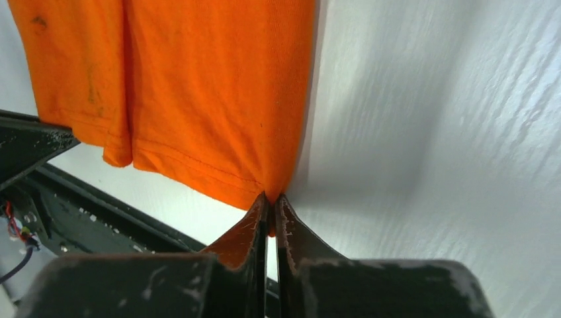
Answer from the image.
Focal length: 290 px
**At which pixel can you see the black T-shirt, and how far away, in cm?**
No black T-shirt in this image

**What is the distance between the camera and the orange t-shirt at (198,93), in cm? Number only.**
14.3

